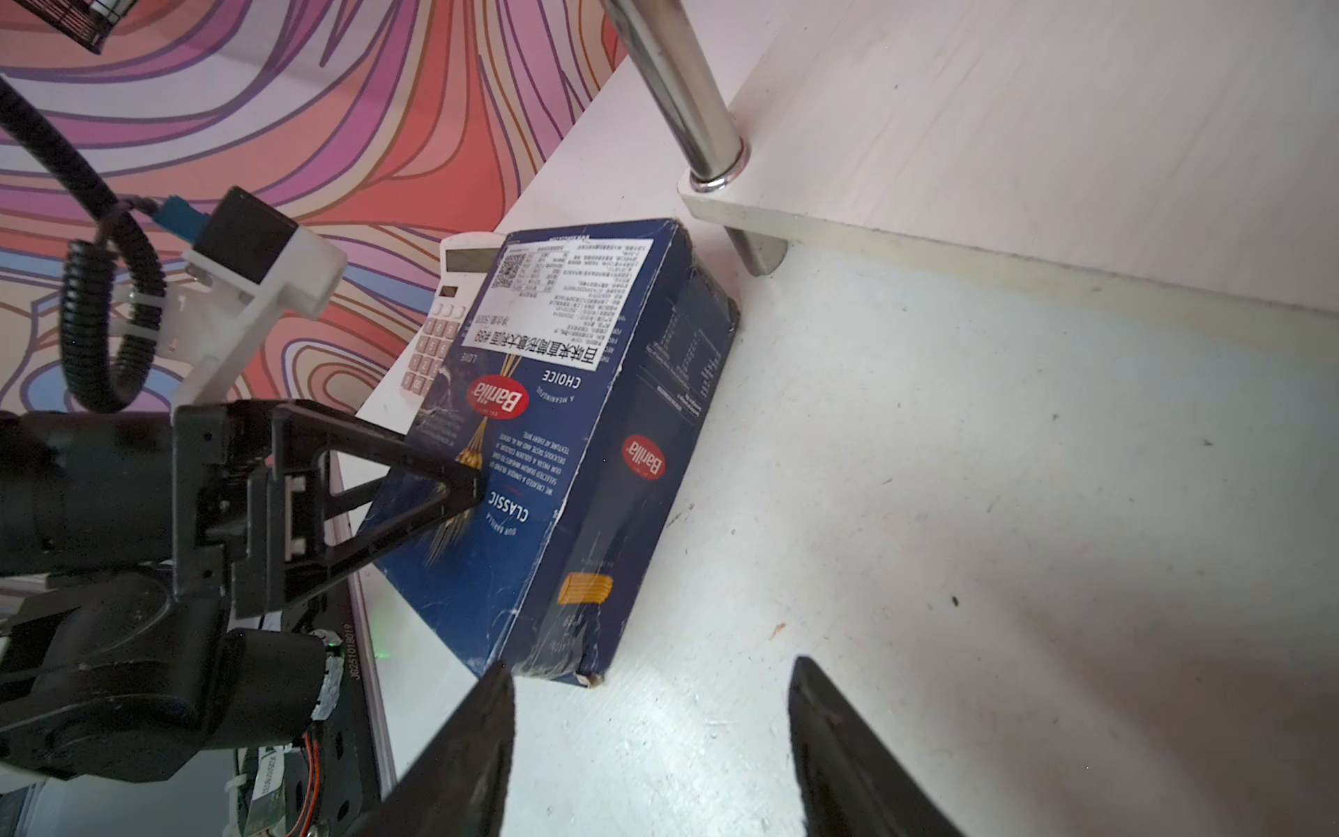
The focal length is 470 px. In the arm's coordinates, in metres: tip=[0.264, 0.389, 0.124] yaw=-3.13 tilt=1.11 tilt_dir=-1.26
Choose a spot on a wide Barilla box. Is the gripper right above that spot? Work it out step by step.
Wide Barilla box: at (569, 396)
Going straight down, the gripper lands at: (800, 711)
Error right in the picture: about -0.066 m
Error up in the picture: about 0.112 m
Picture right, in the arm's axes = (cos(yaw), sin(yaw)) = (cos(-3.13), sin(-3.13)) = (-1.000, -0.012)
Picture up, in the arm's axes = (-sin(yaw), cos(yaw)) = (0.012, -1.000)
Move = error right * picture right + error up * picture up = -0.066 * (-1.000, -0.012) + 0.112 * (0.012, -1.000) = (0.067, -0.111) m
Target = tip + move = (0.264, 0.389) + (0.067, -0.111) = (0.331, 0.278) m
Distance to move = sqrt(0.067^2 + (-0.111)^2) = 0.130 m
Lined up (within 0.02 m)? 0.130 >= 0.02, so no
